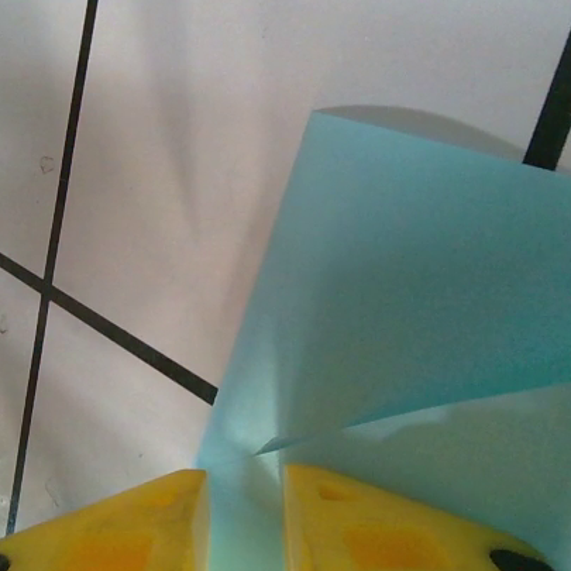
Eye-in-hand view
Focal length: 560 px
- Wrist-cam up/down from the gripper's centerline toward the paper at (460, 271): up
- the paper at (460, 271) offset from gripper (L/R) (centimeters; use signs: + is right): 2.8
